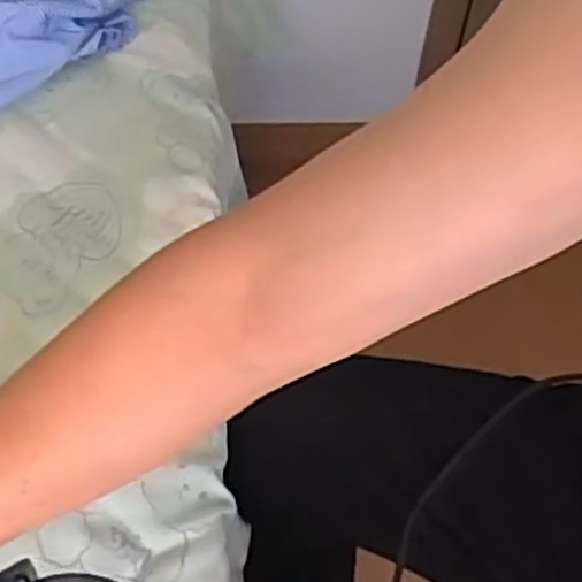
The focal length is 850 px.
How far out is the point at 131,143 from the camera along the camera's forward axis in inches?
30.72

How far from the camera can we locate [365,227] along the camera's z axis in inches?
13.20

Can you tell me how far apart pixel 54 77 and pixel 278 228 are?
56.5 cm

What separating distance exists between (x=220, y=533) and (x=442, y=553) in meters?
0.191

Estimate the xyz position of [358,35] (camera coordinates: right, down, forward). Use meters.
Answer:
(0.117, -0.455, 1.506)

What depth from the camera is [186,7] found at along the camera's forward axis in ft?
3.092

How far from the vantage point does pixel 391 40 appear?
61.72 inches

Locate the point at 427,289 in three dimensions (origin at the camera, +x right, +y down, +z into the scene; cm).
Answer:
(5.5, -0.1, 35.8)

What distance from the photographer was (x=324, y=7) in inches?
55.73

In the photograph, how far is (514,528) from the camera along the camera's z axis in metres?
0.663

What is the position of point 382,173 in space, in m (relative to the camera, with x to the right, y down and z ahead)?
(0.034, -0.046, 0.330)

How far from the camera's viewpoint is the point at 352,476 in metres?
0.703

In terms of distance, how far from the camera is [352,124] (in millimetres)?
1620

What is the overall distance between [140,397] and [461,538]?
1.211 feet

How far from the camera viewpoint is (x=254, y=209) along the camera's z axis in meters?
0.379

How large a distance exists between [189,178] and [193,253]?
391 millimetres
